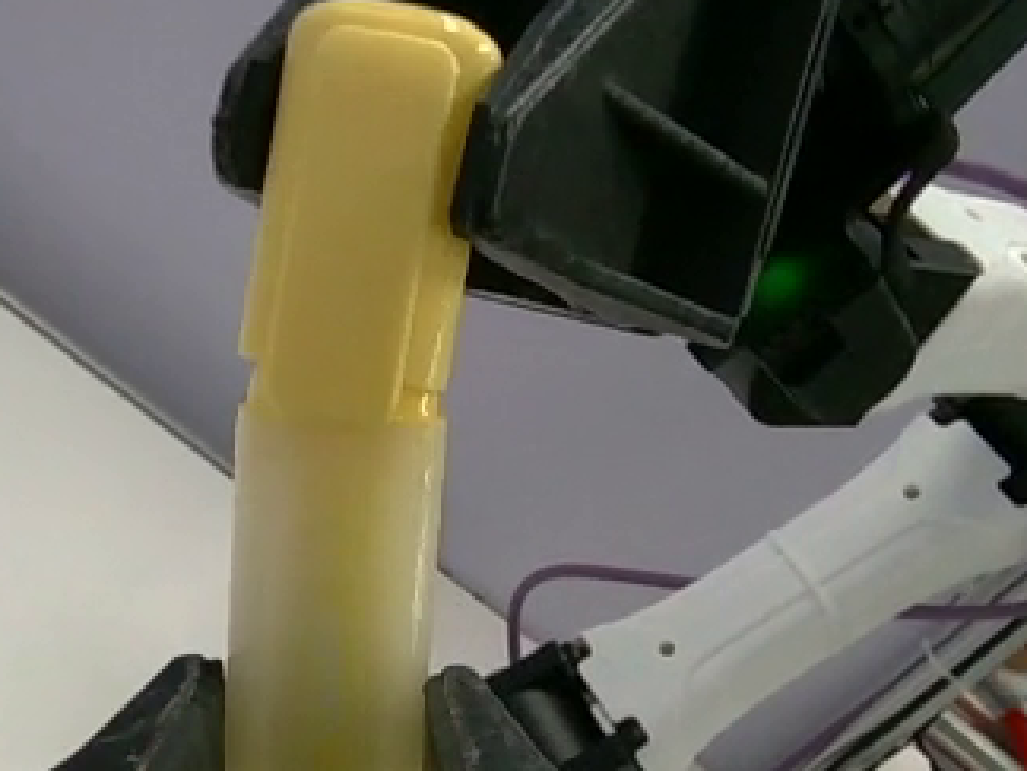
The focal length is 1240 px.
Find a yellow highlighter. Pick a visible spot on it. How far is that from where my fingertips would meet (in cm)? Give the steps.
Where the fingertips would meet: pixel (324, 683), depth: about 14.9 cm
Yellow highlighter: pixel (353, 299), depth: about 13.2 cm
Forward = object depth - fingertip depth = 13.2 - 14.9 = -1.7 cm
Right of the fingertips: about 0.4 cm
Down from the fingertips: about -4.3 cm
Total distance = sqrt(forward^2 + right^2 + down^2) = sqrt((-1.7)^2 + 0.4^2 + (-4.3)^2) = 4.6 cm
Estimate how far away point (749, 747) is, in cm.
89.1
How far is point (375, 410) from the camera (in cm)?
13.4
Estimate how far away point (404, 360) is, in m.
0.134
